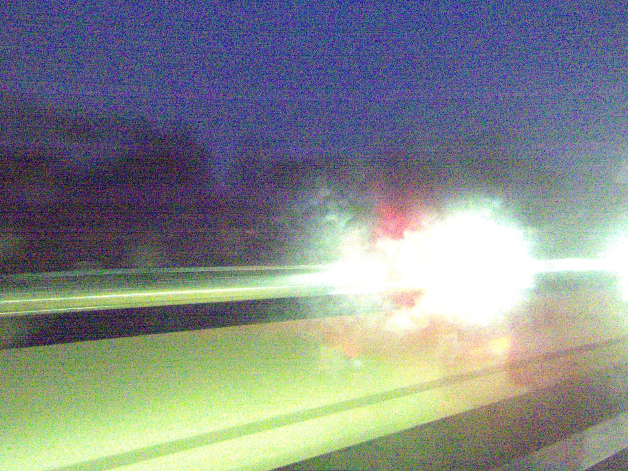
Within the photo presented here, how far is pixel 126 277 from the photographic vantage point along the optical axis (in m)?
26.2

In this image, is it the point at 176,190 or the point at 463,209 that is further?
the point at 463,209

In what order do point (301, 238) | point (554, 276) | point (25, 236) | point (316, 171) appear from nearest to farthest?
point (554, 276)
point (25, 236)
point (301, 238)
point (316, 171)

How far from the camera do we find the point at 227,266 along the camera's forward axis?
96.1 feet

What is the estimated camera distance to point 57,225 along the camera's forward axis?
109 feet

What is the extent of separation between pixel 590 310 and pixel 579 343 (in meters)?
0.49

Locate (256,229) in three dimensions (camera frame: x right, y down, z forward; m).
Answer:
(-5.73, -0.62, 38.61)

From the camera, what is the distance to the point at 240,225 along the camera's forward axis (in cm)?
3783

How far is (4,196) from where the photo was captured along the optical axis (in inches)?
1251

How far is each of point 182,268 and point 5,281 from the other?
32.0 ft

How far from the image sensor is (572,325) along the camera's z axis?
14.5 ft

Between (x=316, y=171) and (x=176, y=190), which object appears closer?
(x=176, y=190)

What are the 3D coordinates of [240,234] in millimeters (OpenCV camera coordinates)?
(-6976, -73, 36930)

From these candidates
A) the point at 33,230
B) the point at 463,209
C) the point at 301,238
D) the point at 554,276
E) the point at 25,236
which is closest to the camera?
the point at 554,276

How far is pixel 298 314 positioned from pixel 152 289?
13.0 meters

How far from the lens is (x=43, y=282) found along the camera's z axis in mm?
23885

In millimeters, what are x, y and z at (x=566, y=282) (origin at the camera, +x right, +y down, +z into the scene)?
(5602, 989, 8333)

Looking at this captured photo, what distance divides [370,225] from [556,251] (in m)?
32.4

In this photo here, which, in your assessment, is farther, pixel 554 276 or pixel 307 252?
pixel 307 252

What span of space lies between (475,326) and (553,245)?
65.5m

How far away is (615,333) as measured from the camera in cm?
492

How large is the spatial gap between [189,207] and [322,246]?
13258mm

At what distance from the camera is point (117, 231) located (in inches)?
1241
